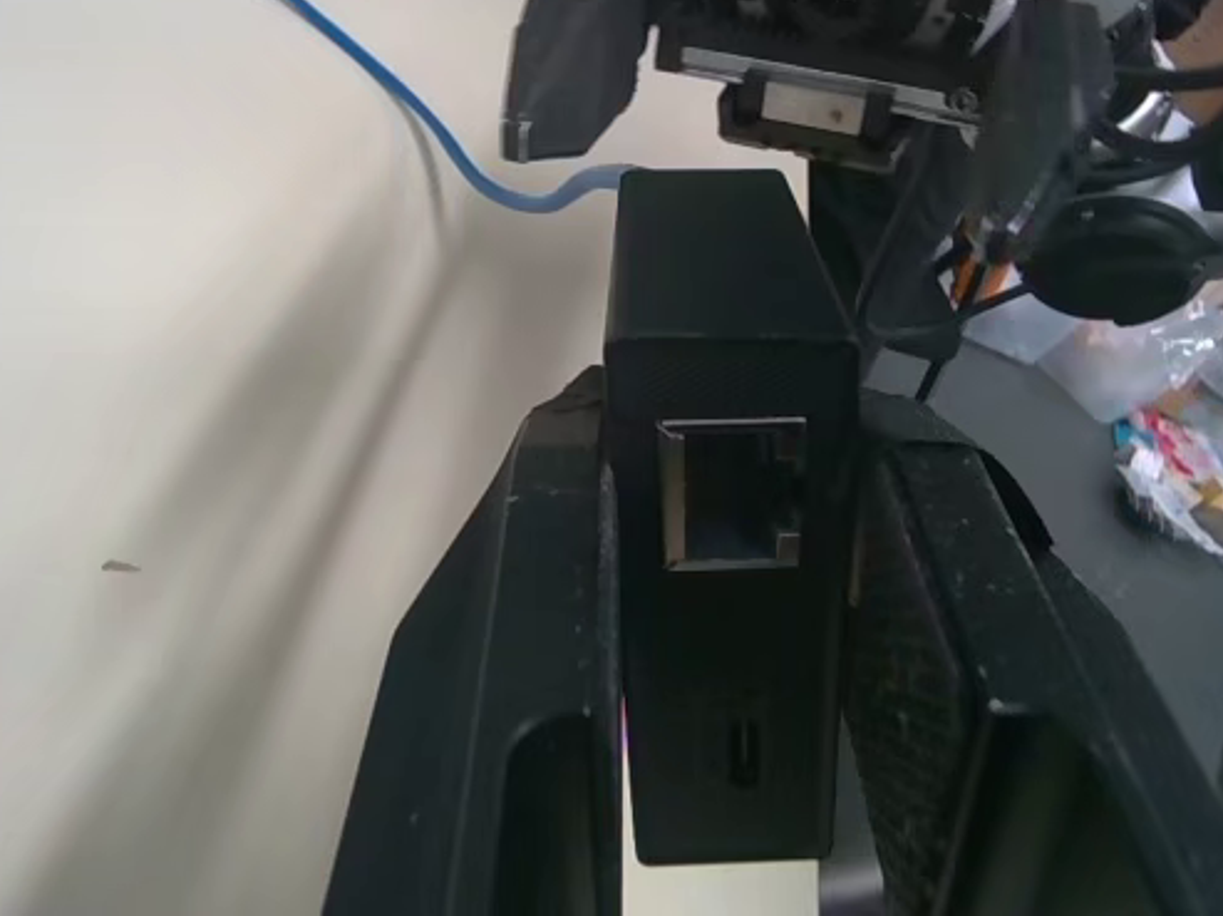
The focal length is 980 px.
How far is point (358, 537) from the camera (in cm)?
22.0
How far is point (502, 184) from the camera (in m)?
0.371
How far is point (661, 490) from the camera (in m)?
0.080
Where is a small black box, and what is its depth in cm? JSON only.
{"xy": [728, 338], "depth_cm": 7.9}
